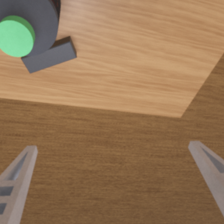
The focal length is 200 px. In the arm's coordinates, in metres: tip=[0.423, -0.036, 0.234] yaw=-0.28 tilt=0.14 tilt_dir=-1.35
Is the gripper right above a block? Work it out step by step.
Block: at (52, 56)
Going straight down, the gripper lands at: (84, 8)
Gap right in the picture ≈ -0.052 m
Gap up in the picture ≈ -0.057 m
Picture right, in the arm's axes = (cos(yaw), sin(yaw)) = (cos(-0.28), sin(-0.28)) = (0.961, -0.276)
Picture up, in the arm's axes = (-sin(yaw), cos(yaw)) = (0.276, 0.961)
Move = gap right · picture right + gap up · picture up = -0.052 · (0.961, -0.276) + (-0.057) · (0.276, 0.961) = (-0.066, -0.040) m
New position = tip + move = (0.423, -0.036) + (-0.066, -0.040) = (0.357, -0.076) m
Distance to move = √((-0.066)² + (-0.040)²) = 0.077 m
Lined up (within 0.02 m)? 0.077 ≥ 0.02, so no
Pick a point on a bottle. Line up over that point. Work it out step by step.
Bottle: at (23, 22)
Going straight down, the gripper lands at: (84, 8)
Gap right in the picture ≈ -0.055 m
Gap up in the picture ≈ 0.023 m (measured parallel to the ground, though from here the point appears below the landing spot)
Picture right, in the arm's axes = (cos(yaw), sin(yaw)) = (cos(-0.28), sin(-0.28)) = (0.961, -0.276)
Picture up, in the arm's axes = (-sin(yaw), cos(yaw)) = (0.276, 0.961)
Move = gap right · picture right + gap up · picture up = -0.055 · (0.961, -0.276) + 0.023 · (0.276, 0.961) = (-0.047, 0.037) m
New position = tip + move = (0.423, -0.036) + (-0.047, 0.037) = (0.376, 0.001) m
Distance to move = √((-0.047)² + 0.037²) = 0.060 m
Lined up to begin with (within 0.02 m)? 0.060 ≥ 0.02, so no
